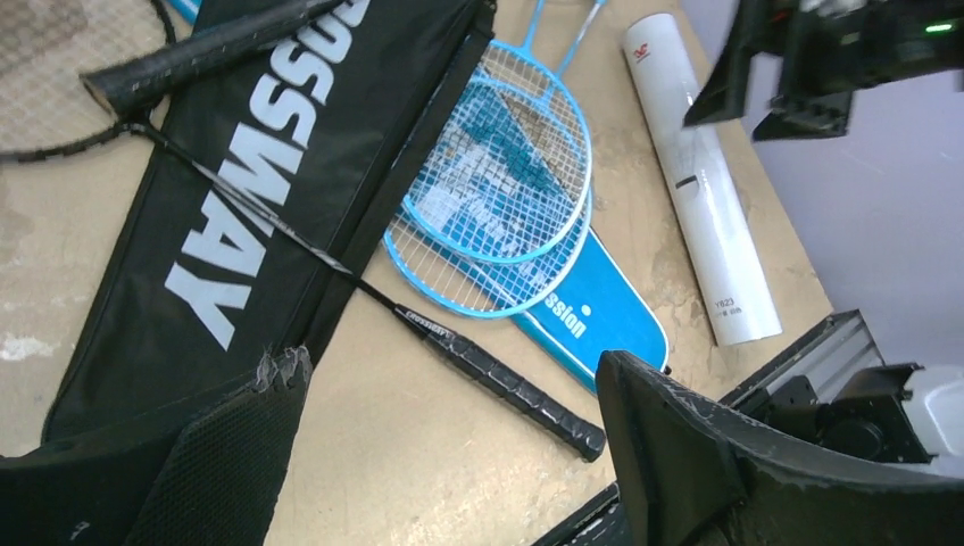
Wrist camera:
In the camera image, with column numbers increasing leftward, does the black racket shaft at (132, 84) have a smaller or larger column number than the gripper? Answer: larger
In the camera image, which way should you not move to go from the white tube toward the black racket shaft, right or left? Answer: right
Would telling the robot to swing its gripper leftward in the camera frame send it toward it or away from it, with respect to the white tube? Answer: away from it
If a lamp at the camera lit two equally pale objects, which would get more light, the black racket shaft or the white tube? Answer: the black racket shaft
